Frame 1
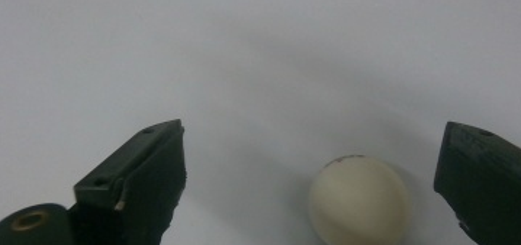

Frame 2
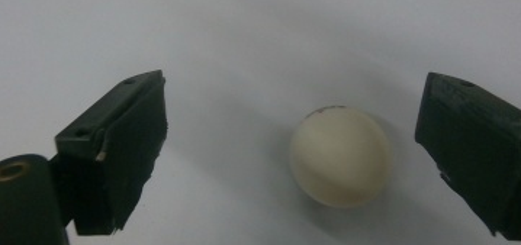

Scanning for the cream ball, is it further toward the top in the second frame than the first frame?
yes
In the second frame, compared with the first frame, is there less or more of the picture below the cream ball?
more
